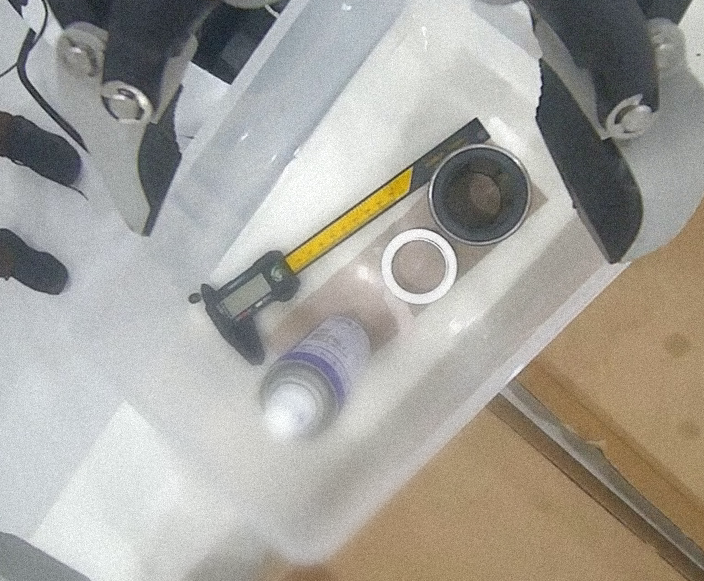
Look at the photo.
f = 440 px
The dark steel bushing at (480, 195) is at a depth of 23.6 cm.
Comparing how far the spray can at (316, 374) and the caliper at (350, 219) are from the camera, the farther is the caliper.
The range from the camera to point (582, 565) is 30.7 cm.
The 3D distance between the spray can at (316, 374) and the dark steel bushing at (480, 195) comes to 13.0 cm.
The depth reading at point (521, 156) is 26.9 cm.
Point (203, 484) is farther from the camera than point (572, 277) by 16.9 cm.
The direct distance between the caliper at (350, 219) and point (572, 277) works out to 14.6 cm.
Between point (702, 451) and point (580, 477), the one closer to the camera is point (580, 477).
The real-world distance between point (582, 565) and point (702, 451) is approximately 11.6 cm.
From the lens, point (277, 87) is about 24.8 cm away.
